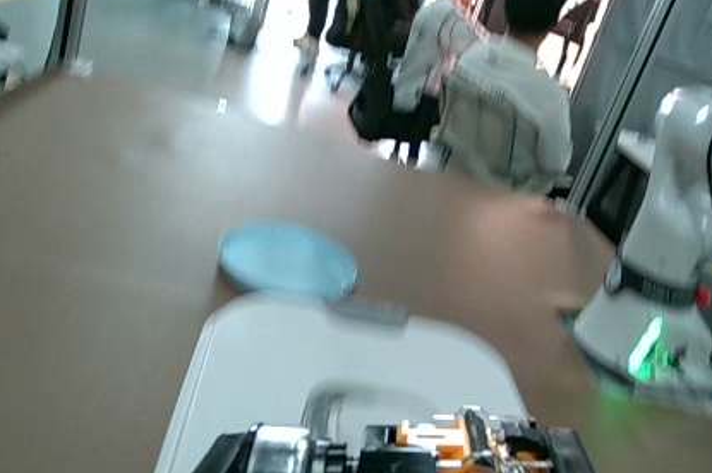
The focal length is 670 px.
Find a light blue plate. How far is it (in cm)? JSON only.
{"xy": [270, 256], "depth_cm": 87.4}
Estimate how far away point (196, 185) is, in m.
1.05
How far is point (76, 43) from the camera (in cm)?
132.4
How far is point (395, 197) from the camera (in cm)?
131.5
